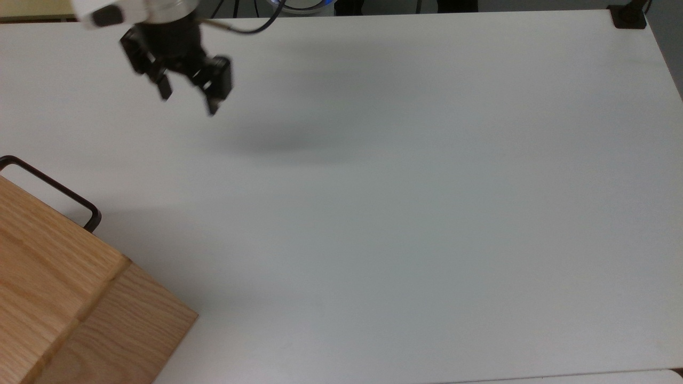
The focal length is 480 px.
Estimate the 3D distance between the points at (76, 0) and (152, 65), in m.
0.136
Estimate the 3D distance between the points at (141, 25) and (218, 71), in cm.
9.9
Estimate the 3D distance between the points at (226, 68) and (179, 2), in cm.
11.0
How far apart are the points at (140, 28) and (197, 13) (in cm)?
6.6
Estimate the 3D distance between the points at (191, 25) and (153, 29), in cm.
4.2
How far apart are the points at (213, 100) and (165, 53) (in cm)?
10.7
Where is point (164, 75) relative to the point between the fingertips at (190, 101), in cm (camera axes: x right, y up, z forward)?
-2.9, 3.1, -2.6
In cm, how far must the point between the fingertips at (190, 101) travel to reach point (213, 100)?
5.2
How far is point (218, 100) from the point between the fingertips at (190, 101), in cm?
5.3
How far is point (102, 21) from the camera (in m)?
0.491
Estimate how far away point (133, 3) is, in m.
0.484
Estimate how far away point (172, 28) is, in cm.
52.8
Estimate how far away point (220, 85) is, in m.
0.610
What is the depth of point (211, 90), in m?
0.631
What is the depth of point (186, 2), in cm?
51.0
